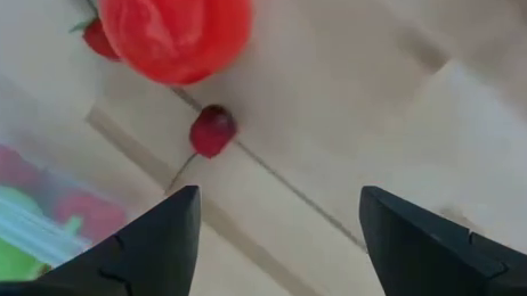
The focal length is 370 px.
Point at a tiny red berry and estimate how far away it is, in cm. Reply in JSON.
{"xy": [212, 131], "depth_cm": 15.8}
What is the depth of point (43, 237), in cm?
13.1
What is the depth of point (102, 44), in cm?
16.0
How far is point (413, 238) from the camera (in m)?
0.08
